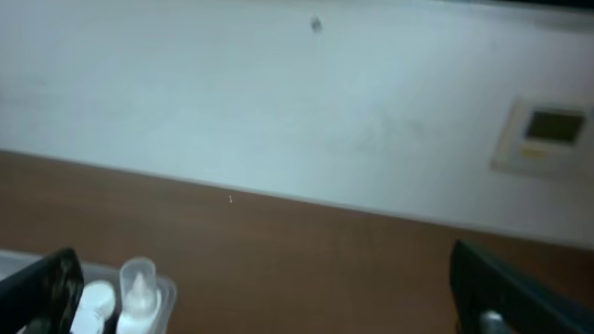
(1) How much should the claw move across and up or down to aim at the white bottle near [137, 273] (inches)?
Solution: left: 4.0 inches and down: 6.5 inches
(2) How much further along its pointing direction must the tool tip go to reach the level of the white bottle near [137, 273] (inches)?
Solution: 6.2 inches
